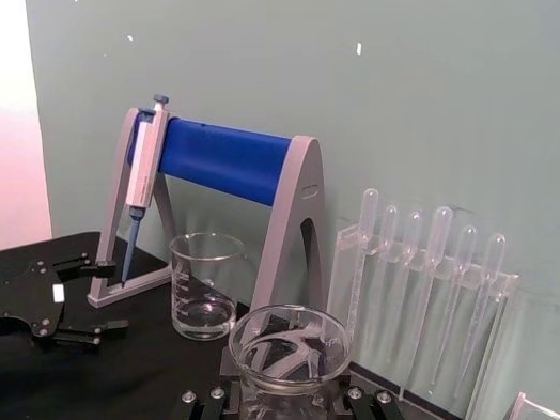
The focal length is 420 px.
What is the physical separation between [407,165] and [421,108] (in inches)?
2.21

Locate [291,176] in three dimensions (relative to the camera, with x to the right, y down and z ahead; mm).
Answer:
(10, -31, 397)

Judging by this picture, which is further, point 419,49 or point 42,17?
point 42,17

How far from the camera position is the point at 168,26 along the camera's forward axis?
627 millimetres

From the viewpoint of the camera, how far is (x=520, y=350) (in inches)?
15.50

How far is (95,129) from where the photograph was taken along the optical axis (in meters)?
0.816

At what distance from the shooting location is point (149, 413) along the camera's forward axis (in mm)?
401

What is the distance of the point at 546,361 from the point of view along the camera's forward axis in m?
0.381

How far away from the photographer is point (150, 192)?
0.507 meters

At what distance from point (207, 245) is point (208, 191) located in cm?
10.2

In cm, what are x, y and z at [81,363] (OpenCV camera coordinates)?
(-22.4, 17.4, 45.8)

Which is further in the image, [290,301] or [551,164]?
[290,301]

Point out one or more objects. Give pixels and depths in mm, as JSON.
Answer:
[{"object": "pipette", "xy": [141, 181], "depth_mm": 502}, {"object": "flared lip", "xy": [290, 347], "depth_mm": 164}]

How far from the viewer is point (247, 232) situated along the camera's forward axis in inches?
23.59

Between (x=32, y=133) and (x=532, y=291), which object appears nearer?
(x=532, y=291)

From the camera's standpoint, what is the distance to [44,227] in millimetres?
1046

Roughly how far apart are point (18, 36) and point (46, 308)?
31.66 inches

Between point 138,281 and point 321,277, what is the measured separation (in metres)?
0.307
